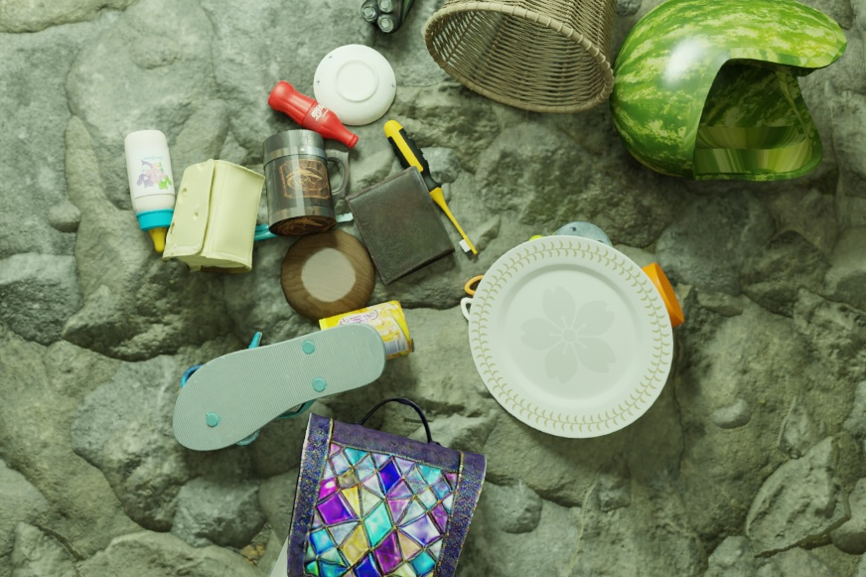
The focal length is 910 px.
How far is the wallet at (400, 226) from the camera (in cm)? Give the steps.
Opposite edges: (376, 183), (419, 269)
Physical span ≈ 11.6 cm
Span in pixels = √((419 − 376)² + (269 − 183)²) = 96 px
Depth = focal length × physical span ÷ span in pixels = 910 × 11.6 ÷ 96 = 110.0 cm
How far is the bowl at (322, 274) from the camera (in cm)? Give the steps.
Opposite edges: (280, 274), (375, 274)
Physical span ≈ 11.5 cm
Span in pixels = 375 − 280 = 95 px
Depth = focal length × physical span ÷ span in pixels = 910 × 11.5 ÷ 95 = 110.2 cm
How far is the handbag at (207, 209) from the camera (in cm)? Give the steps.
Opposite edges: (221, 159), (205, 269)
Physical span ≈ 12.8 cm
Span in pixels = √((221 − 205)² + (269 − 159)²) = 111 px
Depth = focal length × physical span ÷ span in pixels = 910 × 12.8 ÷ 111 = 104.9 cm
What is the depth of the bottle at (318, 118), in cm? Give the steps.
Opposite edges: (272, 90), (355, 145)
Physical span ≈ 12.4 cm
Span in pixels = √((355 − 272)² + (145 − 90)²) = 100 px
Depth = focal length × physical span ÷ span in pixels = 910 × 12.4 ÷ 100 = 112.8 cm
